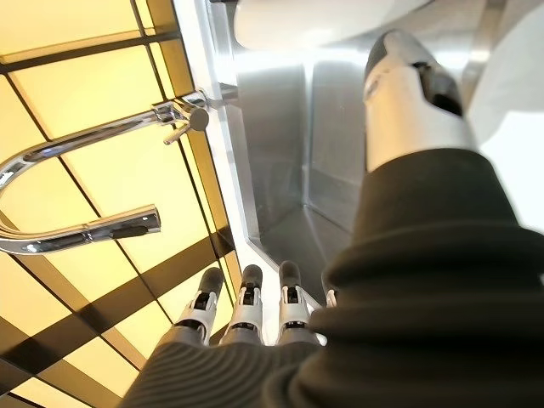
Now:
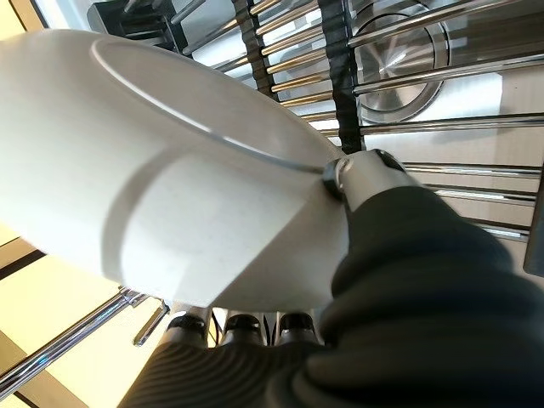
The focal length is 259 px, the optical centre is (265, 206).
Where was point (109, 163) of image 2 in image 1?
out of view
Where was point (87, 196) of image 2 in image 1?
out of view
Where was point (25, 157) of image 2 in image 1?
out of view
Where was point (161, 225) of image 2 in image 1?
out of view
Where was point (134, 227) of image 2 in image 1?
out of view
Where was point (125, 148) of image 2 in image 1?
out of view
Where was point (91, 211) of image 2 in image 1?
out of view
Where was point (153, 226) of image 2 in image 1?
out of view
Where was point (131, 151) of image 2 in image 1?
out of view
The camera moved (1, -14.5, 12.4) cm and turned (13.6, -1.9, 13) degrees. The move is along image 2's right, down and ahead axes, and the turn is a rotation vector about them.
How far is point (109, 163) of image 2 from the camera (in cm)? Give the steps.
Match in image 1: out of view, so can't triangulate
Depth by eye ≈ 7.1 cm
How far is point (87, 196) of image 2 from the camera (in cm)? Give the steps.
Match in image 1: out of view, so can't triangulate
Depth by eye ≈ 7.0 cm
